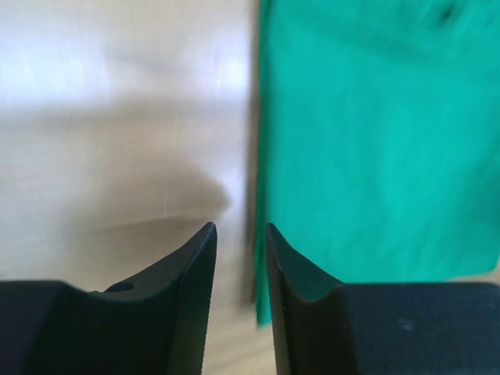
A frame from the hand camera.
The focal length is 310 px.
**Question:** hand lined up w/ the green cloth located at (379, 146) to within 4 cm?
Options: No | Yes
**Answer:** No

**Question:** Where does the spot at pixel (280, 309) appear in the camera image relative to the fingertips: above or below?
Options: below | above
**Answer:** below

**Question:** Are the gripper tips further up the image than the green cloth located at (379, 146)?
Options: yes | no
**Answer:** no

